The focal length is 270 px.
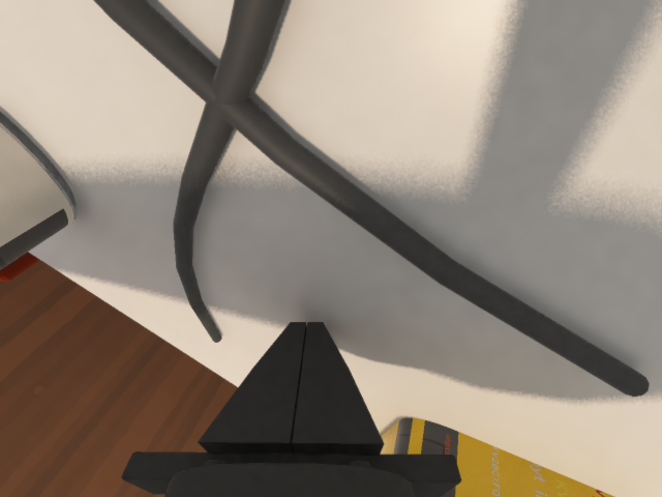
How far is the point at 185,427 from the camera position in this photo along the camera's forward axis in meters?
0.519

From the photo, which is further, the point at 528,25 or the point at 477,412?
the point at 477,412

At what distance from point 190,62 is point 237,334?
0.528ft

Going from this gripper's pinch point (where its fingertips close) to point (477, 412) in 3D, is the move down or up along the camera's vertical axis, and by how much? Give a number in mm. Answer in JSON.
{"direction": "down", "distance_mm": 40}

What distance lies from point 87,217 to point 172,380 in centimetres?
50.9

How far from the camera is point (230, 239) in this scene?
0.094 meters

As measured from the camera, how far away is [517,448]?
0.136 metres

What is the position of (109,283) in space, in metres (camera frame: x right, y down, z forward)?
(-0.168, 0.026, 0.203)

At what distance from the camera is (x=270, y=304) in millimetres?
121

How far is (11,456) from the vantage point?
0.360m

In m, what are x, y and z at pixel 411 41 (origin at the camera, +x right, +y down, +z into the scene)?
(0.011, -0.029, 0.038)

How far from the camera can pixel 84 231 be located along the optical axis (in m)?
0.142

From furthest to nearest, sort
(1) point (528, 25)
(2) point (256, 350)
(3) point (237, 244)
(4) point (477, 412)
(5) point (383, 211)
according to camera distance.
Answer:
(2) point (256, 350) → (4) point (477, 412) → (3) point (237, 244) → (5) point (383, 211) → (1) point (528, 25)

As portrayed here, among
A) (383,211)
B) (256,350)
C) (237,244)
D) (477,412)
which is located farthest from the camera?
(256,350)

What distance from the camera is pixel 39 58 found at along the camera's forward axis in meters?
0.066

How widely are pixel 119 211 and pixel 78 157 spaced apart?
2.4 centimetres

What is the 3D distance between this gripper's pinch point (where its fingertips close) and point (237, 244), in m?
0.048

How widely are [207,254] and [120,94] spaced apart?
59 mm

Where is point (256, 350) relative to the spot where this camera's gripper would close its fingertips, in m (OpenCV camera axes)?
(-0.042, 0.036, 0.071)

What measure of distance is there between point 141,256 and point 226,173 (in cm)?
9.9

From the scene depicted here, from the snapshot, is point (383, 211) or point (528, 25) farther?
point (383, 211)

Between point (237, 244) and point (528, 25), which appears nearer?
point (528, 25)

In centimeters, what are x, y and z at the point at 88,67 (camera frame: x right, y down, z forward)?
(-5.7, -4.2, 6.2)

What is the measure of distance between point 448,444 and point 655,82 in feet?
0.570

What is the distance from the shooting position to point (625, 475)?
0.370 feet

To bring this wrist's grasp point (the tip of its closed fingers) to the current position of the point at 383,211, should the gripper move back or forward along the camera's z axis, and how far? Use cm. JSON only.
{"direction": "back", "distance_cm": 5.9}

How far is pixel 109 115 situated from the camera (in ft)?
0.234
